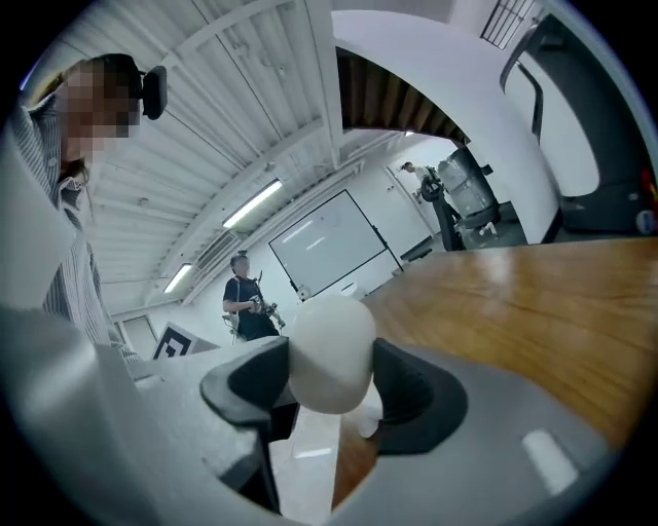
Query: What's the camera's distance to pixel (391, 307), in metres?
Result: 0.56 metres.
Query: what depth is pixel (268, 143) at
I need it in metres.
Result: 1.84 metres.
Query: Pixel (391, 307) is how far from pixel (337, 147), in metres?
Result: 2.78 metres.
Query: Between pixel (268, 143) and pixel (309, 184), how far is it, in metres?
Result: 1.56 metres.
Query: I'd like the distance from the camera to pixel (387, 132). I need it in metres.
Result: 2.56 metres.
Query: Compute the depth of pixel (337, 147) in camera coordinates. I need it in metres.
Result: 2.32 metres.
